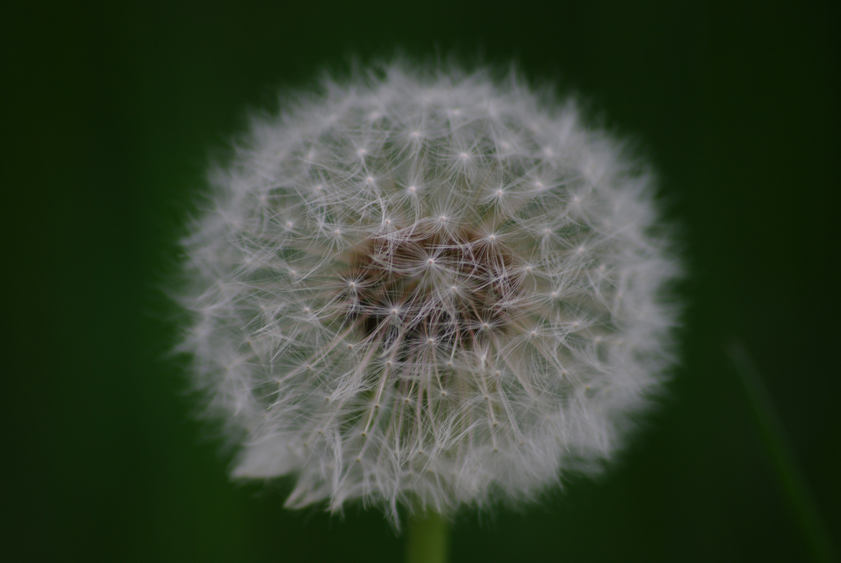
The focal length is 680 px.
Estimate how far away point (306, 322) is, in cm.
6.2
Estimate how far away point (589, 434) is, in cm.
6.6
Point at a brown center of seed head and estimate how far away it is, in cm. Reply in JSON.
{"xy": [430, 290], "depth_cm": 5.9}
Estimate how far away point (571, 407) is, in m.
0.06
